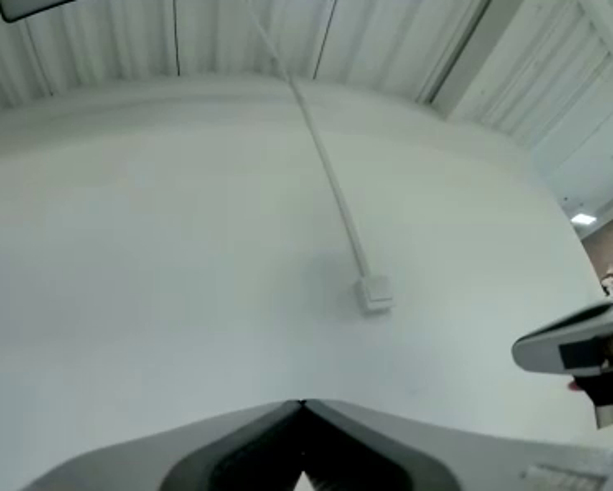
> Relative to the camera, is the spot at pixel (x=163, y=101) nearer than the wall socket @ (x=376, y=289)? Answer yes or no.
No
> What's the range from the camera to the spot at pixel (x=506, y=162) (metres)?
1.416
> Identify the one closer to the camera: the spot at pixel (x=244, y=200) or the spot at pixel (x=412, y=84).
spot at pixel (x=244, y=200)
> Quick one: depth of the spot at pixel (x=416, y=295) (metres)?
0.670
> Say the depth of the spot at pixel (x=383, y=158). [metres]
0.967
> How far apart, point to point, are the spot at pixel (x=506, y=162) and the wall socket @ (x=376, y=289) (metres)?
1.597
